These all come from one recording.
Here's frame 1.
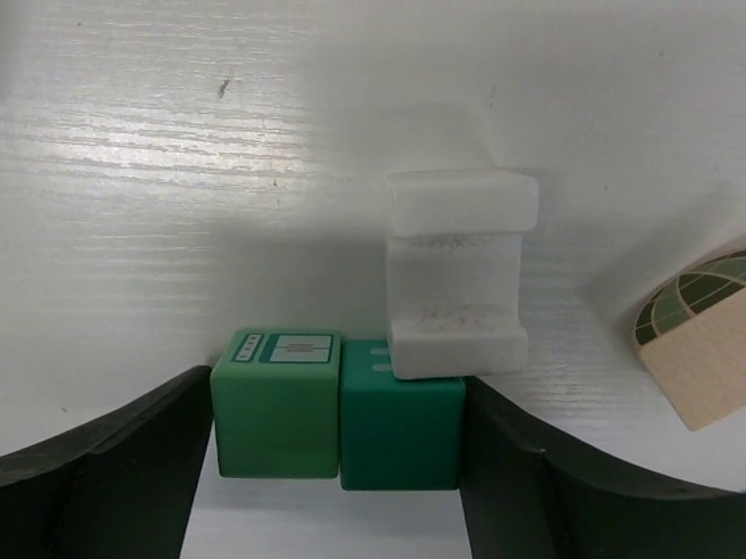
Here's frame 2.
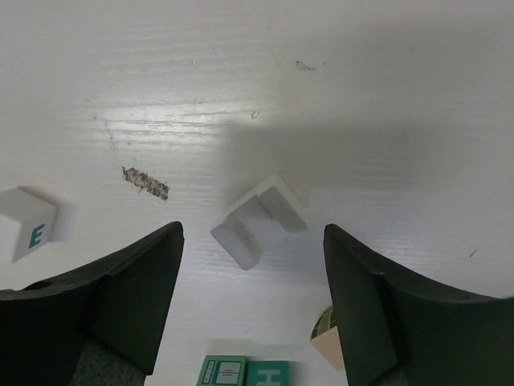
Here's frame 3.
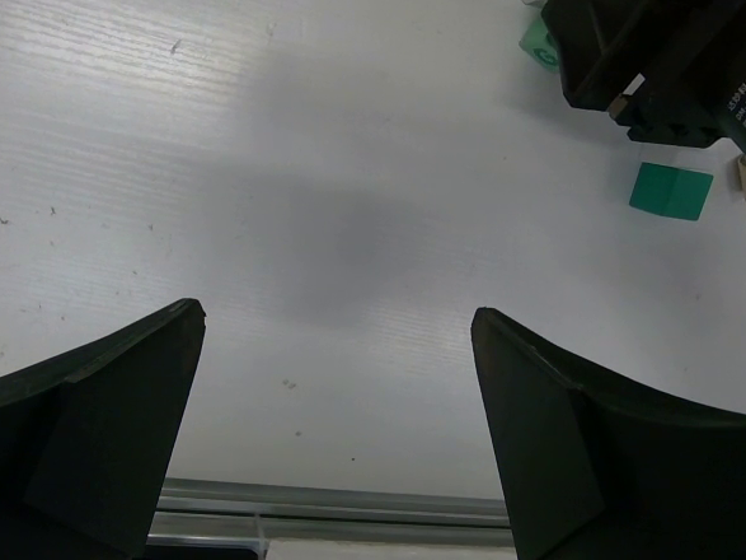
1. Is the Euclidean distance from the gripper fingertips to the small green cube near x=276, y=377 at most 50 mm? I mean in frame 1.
yep
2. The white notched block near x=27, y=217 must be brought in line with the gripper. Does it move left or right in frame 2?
right
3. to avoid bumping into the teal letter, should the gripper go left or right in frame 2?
right
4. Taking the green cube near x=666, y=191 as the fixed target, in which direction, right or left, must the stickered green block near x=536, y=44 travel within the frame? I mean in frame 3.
right
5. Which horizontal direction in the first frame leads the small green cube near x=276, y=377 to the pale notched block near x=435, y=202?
right
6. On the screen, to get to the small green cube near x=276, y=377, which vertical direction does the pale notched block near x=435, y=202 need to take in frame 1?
down
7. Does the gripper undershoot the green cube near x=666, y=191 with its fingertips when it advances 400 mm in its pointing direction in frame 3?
nope
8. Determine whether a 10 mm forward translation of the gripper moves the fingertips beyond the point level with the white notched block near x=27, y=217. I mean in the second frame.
nope
